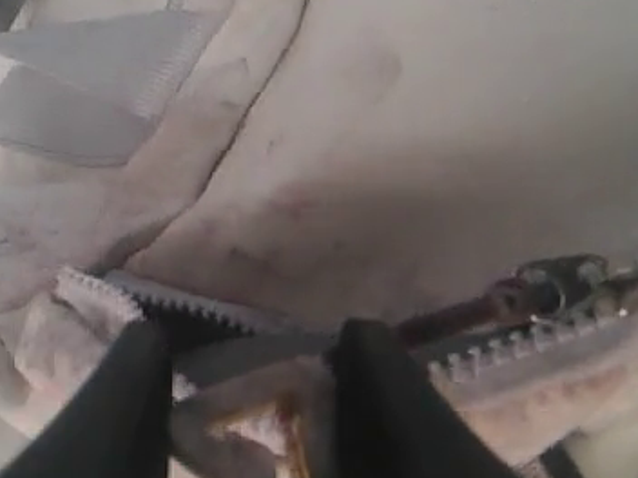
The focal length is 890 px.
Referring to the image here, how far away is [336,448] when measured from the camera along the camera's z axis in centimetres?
11.5

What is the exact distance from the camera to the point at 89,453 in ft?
0.272

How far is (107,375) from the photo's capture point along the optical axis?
0.321 ft

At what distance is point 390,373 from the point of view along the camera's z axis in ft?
0.337

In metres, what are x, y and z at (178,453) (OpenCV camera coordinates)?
(-0.017, 0.025, 0.109)

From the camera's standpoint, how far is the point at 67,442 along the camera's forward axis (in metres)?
0.085

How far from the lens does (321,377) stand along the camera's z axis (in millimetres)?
115

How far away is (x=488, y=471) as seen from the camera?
86mm

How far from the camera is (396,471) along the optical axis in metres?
0.088

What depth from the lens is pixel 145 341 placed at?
0.349 feet
